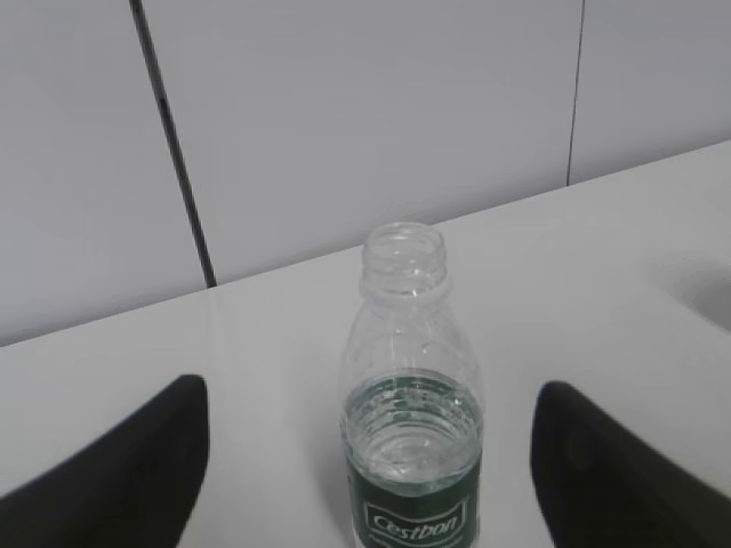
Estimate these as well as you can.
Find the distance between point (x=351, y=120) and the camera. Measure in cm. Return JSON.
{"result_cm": 48.2}
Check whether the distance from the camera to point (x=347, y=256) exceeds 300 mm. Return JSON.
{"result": true}
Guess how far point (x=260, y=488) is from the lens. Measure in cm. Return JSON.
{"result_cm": 30.8}
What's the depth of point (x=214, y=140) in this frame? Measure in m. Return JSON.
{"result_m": 0.439}
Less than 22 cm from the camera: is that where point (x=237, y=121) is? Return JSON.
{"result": false}
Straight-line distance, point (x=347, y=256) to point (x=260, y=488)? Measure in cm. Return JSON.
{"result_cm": 24.7}
